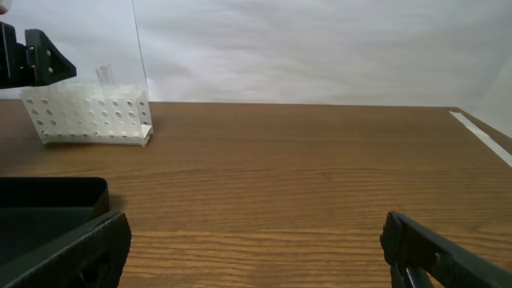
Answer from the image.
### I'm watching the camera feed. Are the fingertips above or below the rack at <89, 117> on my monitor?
below

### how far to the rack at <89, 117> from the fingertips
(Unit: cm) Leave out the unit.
43.6

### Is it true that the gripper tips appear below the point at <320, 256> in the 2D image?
no

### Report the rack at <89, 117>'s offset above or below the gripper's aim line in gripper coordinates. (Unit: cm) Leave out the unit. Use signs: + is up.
-8.7

